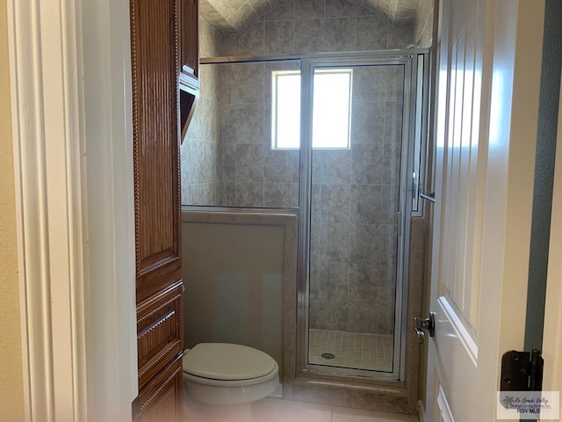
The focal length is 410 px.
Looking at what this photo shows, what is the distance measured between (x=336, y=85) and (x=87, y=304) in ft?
8.67

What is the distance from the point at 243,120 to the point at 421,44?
1365 mm

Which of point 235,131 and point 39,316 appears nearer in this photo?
point 39,316

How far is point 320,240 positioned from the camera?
121 inches

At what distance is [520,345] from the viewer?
64cm

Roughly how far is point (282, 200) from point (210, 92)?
96cm

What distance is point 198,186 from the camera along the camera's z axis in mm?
2861

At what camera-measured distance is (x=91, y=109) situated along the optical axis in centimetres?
52

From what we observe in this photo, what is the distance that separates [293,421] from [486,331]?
174 cm

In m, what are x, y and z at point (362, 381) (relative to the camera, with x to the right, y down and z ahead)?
(0.46, 0.97, 2.34)

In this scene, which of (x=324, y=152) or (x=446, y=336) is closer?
(x=446, y=336)

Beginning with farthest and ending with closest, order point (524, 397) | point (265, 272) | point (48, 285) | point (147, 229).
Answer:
point (265, 272), point (147, 229), point (524, 397), point (48, 285)

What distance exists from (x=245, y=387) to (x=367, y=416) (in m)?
0.82

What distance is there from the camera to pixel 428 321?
1184 mm

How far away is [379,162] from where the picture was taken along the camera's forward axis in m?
2.96

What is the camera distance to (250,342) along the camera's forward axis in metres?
2.39

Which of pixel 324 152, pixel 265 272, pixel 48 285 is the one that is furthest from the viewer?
pixel 324 152

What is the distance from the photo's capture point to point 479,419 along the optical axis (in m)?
0.75

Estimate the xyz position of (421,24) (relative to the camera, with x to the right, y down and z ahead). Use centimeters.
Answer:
(89, -119, 261)

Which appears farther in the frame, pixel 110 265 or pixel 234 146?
pixel 234 146

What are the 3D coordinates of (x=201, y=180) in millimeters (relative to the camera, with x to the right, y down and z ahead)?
(-565, -215, 2912)

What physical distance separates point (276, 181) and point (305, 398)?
61.8 inches

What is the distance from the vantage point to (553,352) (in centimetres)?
58
